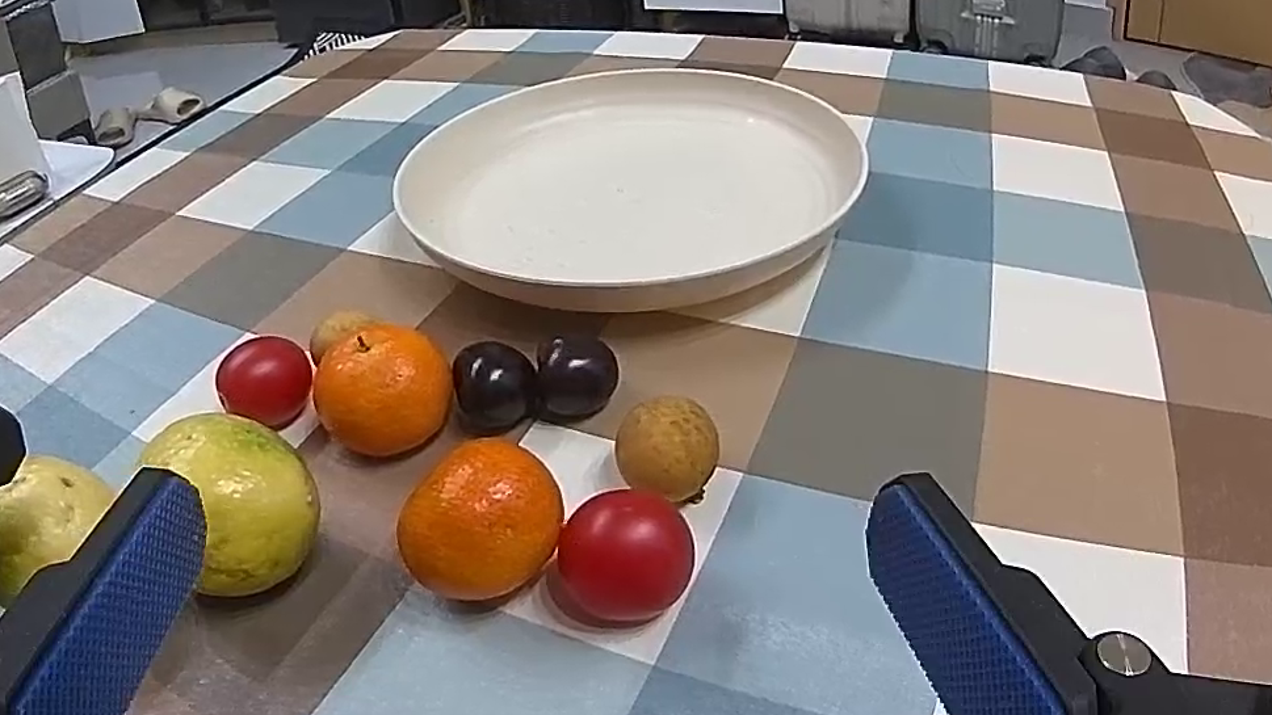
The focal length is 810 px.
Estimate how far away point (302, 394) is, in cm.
26.6
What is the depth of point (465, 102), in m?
0.531
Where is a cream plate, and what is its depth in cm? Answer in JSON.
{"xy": [626, 189], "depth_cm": 38.5}
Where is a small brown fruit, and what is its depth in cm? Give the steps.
Location: (663, 438)
Edge pixels: (620, 427), (717, 465)
Apparent size = √((717 − 620)² + (465 − 427)²) = 104 px
Actual size ≈ 2.9 cm
Distance from the camera = focal length × actual size / apparent size = 810 × 2.9 / 104 = 22.6 cm
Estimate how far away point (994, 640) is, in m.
0.069
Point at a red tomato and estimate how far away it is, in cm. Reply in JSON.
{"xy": [626, 551], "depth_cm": 18.1}
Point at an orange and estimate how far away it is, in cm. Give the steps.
Location: (481, 528)
Edge pixels: (427, 474), (538, 573)
Apparent size = √((538 − 427)² + (573 − 474)²) = 149 px
Actual size ≈ 3.7 cm
Distance from the camera = focal length × actual size / apparent size = 810 × 3.7 / 149 = 20.1 cm
